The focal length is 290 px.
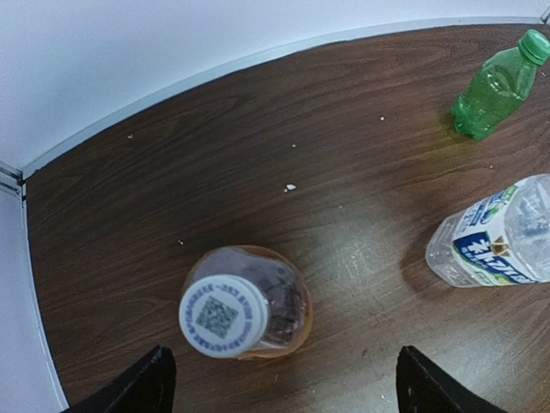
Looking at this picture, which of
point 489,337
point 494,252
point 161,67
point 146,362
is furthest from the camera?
point 161,67

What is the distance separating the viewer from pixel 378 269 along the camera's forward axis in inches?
10.73

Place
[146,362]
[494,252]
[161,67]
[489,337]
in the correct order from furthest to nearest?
[161,67] → [489,337] → [494,252] → [146,362]

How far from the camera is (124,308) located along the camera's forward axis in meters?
0.27

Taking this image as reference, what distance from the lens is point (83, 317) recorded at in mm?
269

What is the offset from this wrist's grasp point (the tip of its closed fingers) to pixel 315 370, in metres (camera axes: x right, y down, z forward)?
(0.031, 0.096, 0.158)

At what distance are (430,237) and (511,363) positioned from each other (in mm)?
193

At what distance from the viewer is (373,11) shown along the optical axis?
332 mm

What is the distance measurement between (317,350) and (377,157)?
0.21m

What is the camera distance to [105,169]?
1.028ft

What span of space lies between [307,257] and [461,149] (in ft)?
0.75

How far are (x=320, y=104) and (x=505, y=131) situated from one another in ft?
0.87

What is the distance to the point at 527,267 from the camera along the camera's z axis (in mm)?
137

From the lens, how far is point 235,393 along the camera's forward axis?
24.7 centimetres

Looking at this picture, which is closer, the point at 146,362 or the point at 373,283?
the point at 146,362

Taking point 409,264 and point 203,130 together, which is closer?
point 409,264

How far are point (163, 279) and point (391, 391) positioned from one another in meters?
0.26

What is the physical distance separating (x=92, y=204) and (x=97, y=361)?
0.618ft

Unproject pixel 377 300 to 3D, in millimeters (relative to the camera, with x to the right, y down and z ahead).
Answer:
(93, 83, 265)

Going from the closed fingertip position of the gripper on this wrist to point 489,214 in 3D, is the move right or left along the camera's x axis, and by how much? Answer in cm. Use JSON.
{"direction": "right", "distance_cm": 14.6}

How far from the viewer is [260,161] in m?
0.30

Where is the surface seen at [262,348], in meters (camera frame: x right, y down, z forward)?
(-0.009, 0.057, 0.115)

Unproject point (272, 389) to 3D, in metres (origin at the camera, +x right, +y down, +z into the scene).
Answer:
(-0.010, 0.169, 0.248)

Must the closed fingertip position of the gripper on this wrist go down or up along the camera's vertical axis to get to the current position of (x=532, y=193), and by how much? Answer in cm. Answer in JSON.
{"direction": "up", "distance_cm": 6.7}

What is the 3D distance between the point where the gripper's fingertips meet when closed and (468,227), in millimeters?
180

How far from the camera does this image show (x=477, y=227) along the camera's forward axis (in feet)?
0.59
